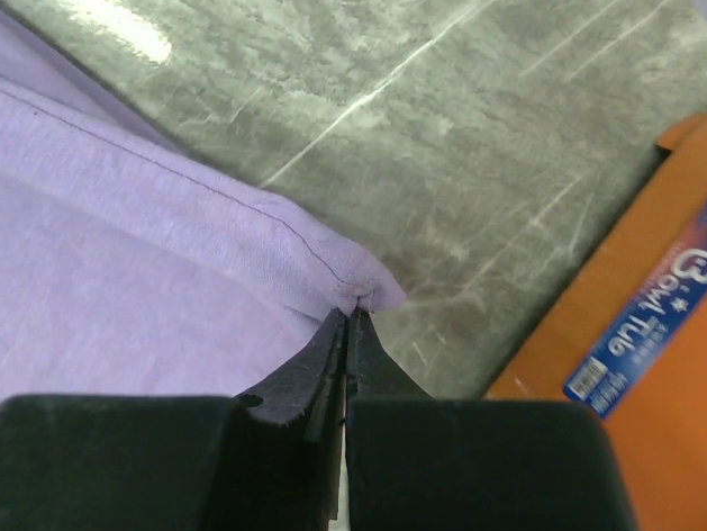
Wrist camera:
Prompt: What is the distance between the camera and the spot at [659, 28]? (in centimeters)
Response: 22.8

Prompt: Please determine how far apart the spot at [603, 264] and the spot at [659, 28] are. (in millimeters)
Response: 129

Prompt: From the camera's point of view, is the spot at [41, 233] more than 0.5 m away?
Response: No

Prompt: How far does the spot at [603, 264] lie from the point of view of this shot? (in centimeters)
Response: 22.8

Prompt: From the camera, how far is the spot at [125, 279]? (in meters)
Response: 0.191

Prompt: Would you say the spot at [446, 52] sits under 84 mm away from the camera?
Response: No

